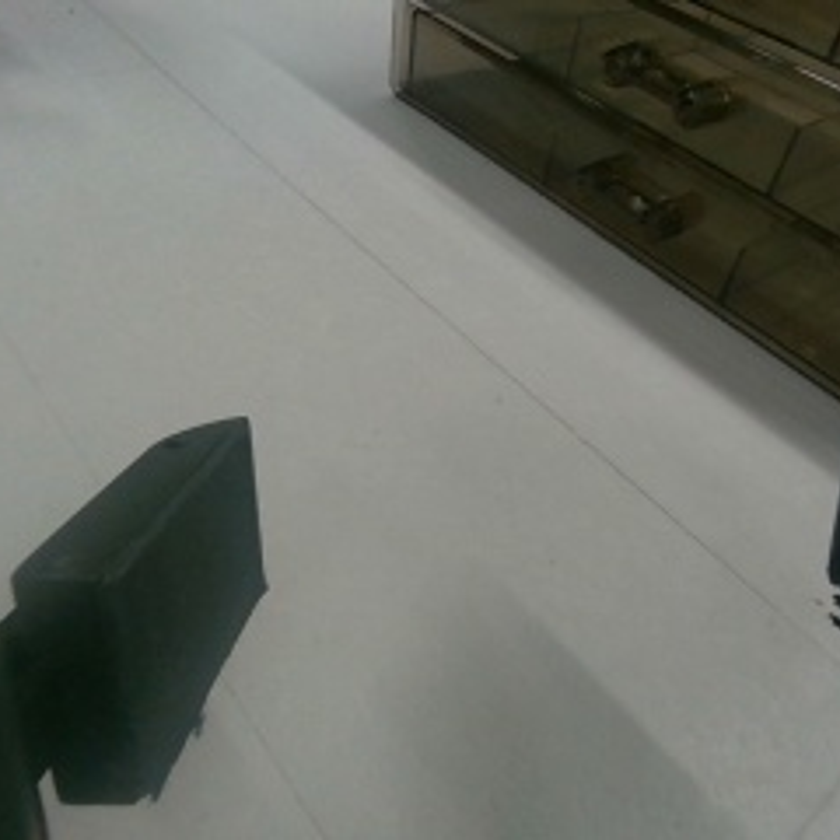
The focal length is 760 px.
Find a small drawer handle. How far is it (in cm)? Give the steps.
Pixel: (698, 96)
Edges: (603, 55), (722, 115)
Apparent span = sqrt((722 - 603)^2 + (115 - 55)^2) = 133 px
True span: about 3.5 cm
Depth = focal length * true span / apparent span = 760 * 3.5 / 133 = 20.0 cm
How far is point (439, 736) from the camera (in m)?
0.126
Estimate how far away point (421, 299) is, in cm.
20.4
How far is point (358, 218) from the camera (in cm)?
22.7
